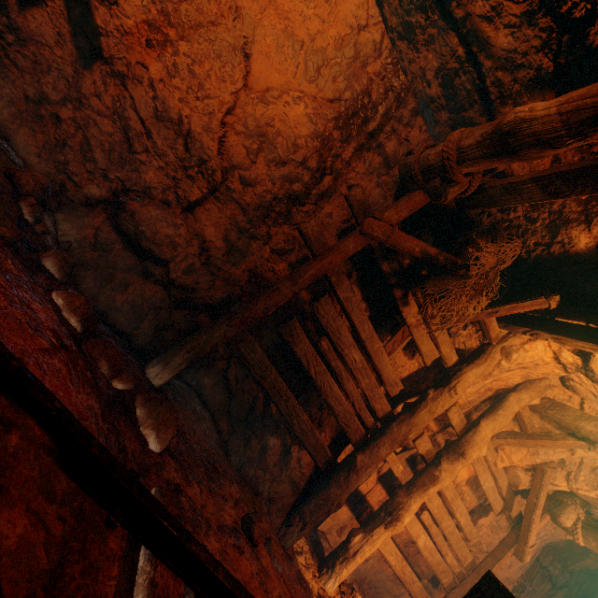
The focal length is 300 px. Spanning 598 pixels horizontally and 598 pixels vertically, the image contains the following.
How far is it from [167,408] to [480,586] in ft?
9.76

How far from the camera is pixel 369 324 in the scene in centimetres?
386

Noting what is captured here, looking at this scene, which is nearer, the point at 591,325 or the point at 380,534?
the point at 591,325

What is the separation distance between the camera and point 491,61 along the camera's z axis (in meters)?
3.04

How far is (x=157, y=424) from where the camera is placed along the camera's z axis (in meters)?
2.26

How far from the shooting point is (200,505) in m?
2.29

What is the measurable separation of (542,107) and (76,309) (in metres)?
3.71

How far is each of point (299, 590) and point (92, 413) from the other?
3.21 m

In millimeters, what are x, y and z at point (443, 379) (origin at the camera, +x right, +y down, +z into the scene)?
(2073, 1160, 4293)

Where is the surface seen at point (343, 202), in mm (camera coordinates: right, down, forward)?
(588, -1281, 3961)

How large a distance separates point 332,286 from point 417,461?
3.86 meters

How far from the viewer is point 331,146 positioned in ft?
12.4

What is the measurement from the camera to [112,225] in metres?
3.09

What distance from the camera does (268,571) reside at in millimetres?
2311

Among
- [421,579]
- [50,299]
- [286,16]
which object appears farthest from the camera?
[421,579]

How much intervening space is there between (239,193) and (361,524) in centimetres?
489

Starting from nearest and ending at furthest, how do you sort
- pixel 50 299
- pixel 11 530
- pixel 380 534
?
pixel 11 530, pixel 50 299, pixel 380 534

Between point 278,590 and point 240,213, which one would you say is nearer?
point 278,590

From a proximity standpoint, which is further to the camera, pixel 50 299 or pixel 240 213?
pixel 240 213

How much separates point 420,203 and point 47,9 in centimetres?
407

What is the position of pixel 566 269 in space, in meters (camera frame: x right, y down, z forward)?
(3.19, -0.35, 3.56)

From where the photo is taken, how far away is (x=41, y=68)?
2.82 meters

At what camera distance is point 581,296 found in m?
3.58
